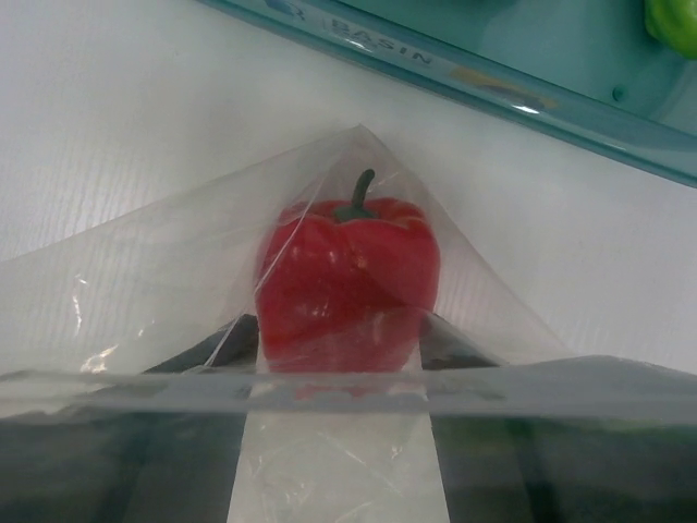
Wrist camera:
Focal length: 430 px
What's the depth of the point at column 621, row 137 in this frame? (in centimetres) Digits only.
14.7
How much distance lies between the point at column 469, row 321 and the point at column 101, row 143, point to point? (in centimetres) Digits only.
20.8
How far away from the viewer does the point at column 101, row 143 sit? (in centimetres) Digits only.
21.0
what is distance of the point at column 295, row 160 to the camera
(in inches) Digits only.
8.4
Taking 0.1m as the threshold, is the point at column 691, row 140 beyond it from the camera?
Yep
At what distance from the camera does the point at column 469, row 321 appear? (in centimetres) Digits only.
22.4
